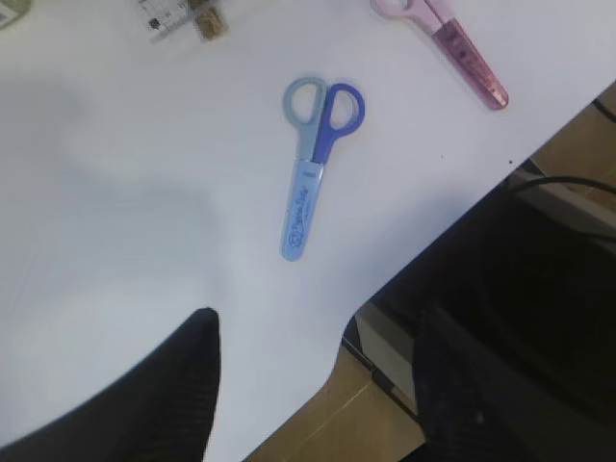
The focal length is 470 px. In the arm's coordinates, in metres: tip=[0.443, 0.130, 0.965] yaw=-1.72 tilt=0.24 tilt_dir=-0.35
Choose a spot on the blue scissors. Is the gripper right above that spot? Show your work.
Blue scissors: at (318, 134)
Where the gripper would land: (299, 225)
Error right in the picture ≈ 0.011 m
Error up in the picture ≈ 0.059 m
Picture right, in the arm's axes = (cos(yaw), sin(yaw)) = (cos(-1.72), sin(-1.72)) = (-0.149, -0.989)
Picture up, in the arm's axes = (-sin(yaw), cos(yaw)) = (0.989, -0.149)
Move = error right × picture right + error up × picture up = 0.011 × (-0.149, -0.989) + 0.059 × (0.989, -0.149) = (0.057, -0.020) m
New position = tip + move = (0.443, 0.130) + (0.057, -0.020) = (0.500, 0.110) m
Length of the move = √(0.057² + (-0.020)²) = 0.060 m
Lined up (within 0.02 m)? 0.060 ≥ 0.02, so no
